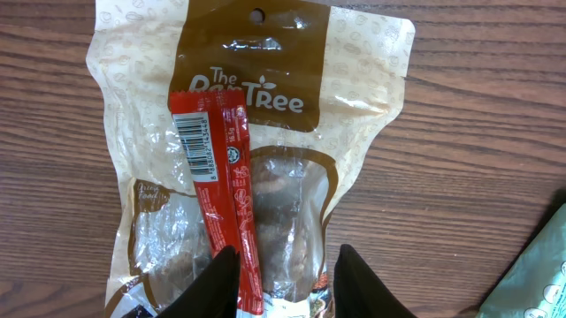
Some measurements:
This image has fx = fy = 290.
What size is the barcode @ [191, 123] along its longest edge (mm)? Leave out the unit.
32
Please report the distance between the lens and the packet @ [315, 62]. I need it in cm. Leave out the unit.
14.1
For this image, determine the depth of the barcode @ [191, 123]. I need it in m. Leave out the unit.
0.128
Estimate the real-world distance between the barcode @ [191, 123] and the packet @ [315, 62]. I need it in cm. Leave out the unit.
6.6
